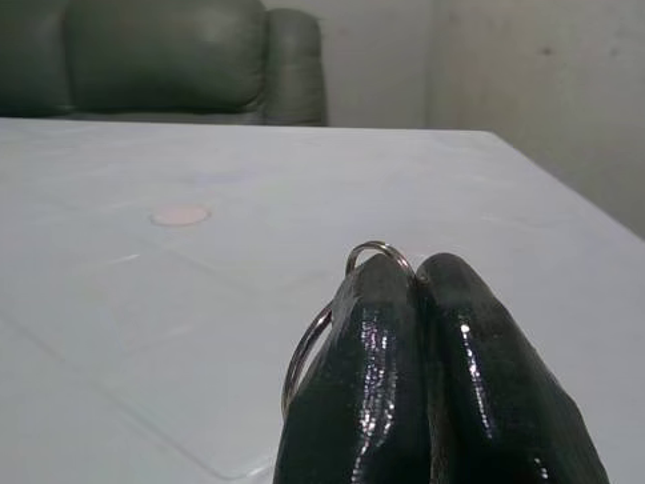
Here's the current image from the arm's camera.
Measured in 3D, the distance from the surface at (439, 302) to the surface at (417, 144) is 75.9 cm.
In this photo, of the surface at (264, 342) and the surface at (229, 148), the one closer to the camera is the surface at (264, 342).
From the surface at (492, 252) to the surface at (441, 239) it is 4.3 cm.
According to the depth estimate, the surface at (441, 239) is 43.4 cm from the camera.
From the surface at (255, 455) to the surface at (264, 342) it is 8.3 cm.
